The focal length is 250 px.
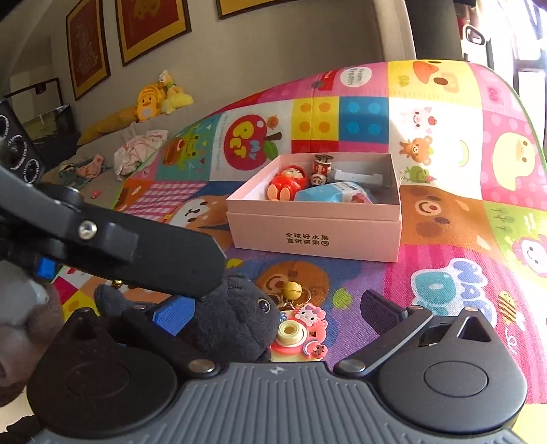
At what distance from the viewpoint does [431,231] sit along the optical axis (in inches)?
11.13

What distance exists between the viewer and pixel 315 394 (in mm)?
46

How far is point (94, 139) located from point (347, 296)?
2.230 m

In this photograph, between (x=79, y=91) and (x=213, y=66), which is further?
(x=79, y=91)

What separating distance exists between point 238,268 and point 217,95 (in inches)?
53.72

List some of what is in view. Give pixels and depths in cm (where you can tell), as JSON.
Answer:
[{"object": "black plush toy", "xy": [232, 321]}, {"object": "pink box", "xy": [315, 236], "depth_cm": 27.0}, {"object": "play mat", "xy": [444, 273], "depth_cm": 21.7}]

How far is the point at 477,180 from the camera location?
0.375m

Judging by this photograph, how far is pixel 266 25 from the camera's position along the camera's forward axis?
40.97 inches

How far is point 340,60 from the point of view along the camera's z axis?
1.046 m

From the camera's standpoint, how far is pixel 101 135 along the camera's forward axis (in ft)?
5.104

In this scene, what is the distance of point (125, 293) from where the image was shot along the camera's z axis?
27.6 centimetres

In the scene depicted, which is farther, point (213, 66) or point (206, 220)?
point (213, 66)

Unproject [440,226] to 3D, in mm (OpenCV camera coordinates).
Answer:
(216, -5, 287)

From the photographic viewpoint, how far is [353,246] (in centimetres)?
26.0

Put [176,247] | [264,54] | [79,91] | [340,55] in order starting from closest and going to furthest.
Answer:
[176,247] < [340,55] < [264,54] < [79,91]

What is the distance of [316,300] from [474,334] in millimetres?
173

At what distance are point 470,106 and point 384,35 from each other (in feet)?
1.157

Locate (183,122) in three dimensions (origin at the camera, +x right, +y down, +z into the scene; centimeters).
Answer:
(-51.8, -59.8, 125.1)
